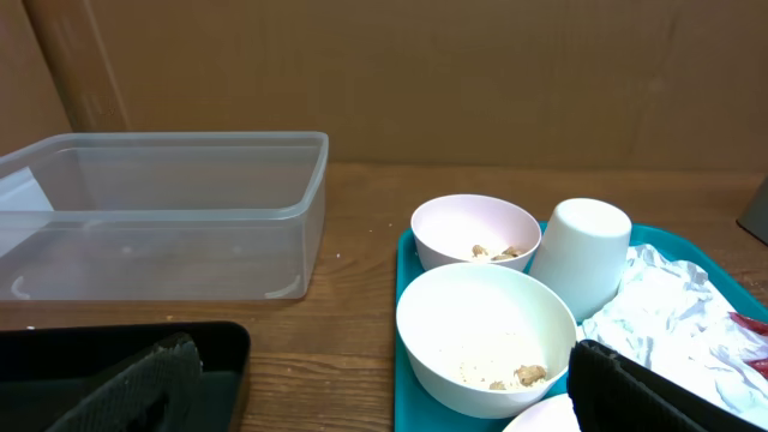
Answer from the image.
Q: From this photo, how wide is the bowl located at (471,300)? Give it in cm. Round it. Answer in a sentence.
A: The estimated width of the bowl located at (471,300) is 11 centimeters.
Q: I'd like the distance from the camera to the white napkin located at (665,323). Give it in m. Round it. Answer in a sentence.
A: Relative to the camera, the white napkin located at (665,323) sits at a depth of 0.28 meters.
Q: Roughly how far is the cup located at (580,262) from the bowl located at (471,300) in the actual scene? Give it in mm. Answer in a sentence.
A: The bowl located at (471,300) lies at a distance from the cup located at (580,262) of about 90 millimeters.
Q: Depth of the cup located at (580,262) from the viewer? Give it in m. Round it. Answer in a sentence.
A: From the viewpoint of this photo, the cup located at (580,262) is 0.30 meters away.
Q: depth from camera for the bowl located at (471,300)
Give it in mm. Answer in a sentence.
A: From the lens, the bowl located at (471,300) is about 304 millimeters away.
